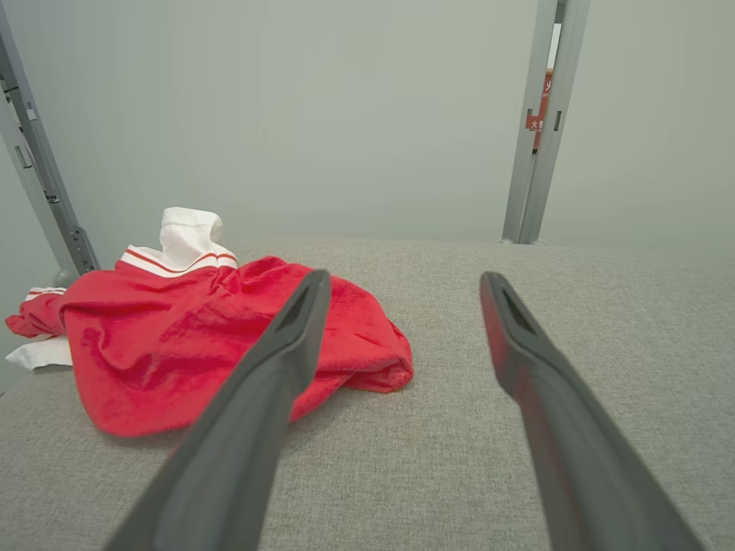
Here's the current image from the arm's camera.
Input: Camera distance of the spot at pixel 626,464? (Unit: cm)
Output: The spot at pixel 626,464 sits about 5.4cm away.
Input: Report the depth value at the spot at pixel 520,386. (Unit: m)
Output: I'd estimate 0.077m.
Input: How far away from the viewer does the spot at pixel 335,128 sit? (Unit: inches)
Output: Roughly 27.7in from the viewpoint.
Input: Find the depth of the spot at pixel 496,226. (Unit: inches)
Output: It's 30.1in away.
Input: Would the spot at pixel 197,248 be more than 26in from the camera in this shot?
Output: No
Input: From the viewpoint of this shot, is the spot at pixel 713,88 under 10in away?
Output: No
